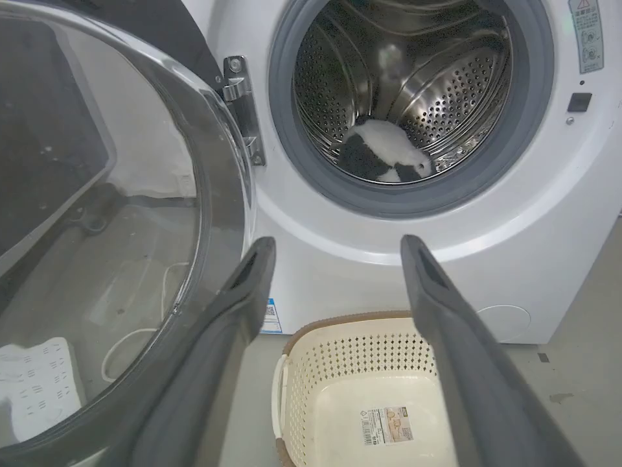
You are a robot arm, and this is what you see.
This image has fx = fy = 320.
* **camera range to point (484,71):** 61.9 cm
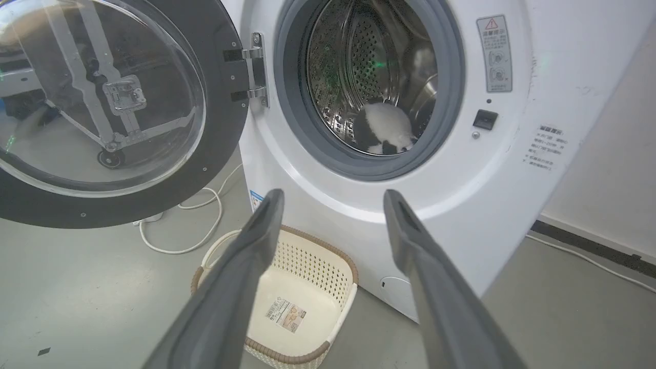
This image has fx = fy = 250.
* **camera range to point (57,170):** 32.7 cm
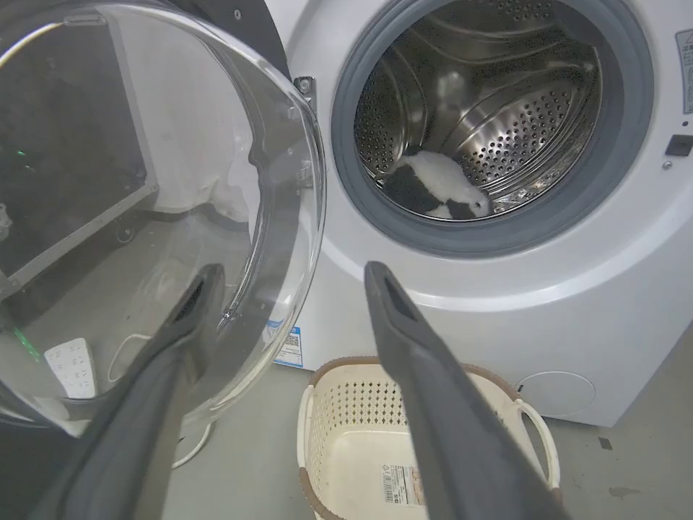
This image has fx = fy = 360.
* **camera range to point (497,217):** 52.4 cm
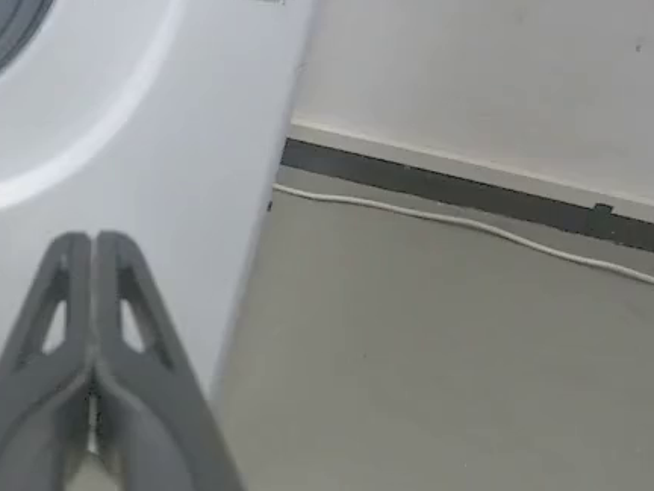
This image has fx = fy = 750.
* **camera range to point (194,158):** 41.3 cm
